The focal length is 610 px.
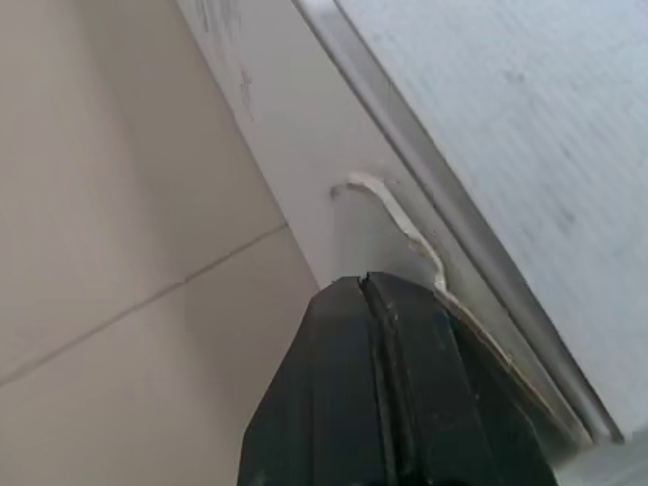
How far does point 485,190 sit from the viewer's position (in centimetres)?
8.1

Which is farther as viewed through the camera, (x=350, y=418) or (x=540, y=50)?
(x=540, y=50)

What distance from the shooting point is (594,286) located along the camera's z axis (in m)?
0.07

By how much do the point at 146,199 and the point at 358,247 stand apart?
0.10 m

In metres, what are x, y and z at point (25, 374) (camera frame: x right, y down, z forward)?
(-0.078, 0.035, 0.160)

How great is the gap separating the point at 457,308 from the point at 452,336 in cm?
1.2

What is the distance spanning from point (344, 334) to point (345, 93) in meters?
0.04

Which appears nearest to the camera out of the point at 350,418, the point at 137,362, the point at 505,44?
the point at 350,418

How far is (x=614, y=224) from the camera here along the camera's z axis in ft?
0.26

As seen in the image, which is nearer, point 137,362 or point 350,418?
point 350,418

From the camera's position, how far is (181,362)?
16.0cm

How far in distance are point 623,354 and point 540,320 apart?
0.01m

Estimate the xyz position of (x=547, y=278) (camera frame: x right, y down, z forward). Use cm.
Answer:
(2.8, 0.4, 7.5)

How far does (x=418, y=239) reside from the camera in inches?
3.55

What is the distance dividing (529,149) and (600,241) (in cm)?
1.7

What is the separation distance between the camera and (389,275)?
0.09 m

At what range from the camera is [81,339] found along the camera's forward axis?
164 mm

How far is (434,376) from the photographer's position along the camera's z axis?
6.4 cm

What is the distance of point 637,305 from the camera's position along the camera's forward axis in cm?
7.3

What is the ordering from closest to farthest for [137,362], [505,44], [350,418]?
[350,418]
[505,44]
[137,362]

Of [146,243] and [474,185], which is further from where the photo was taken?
[146,243]

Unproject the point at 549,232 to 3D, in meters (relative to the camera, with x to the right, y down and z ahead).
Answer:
(0.029, -0.001, 0.077)

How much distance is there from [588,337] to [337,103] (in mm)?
55
